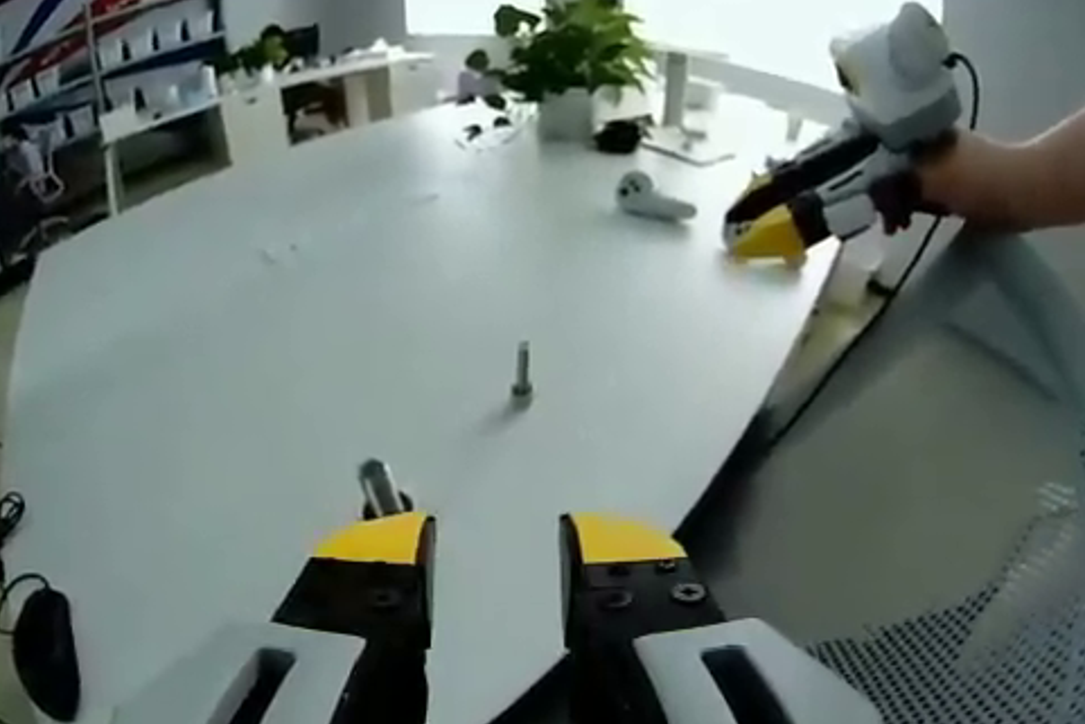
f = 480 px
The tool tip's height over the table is 18.7 centimeters.
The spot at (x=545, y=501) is 0.0 centimeters above the table.
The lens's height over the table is 30.0 centimeters.
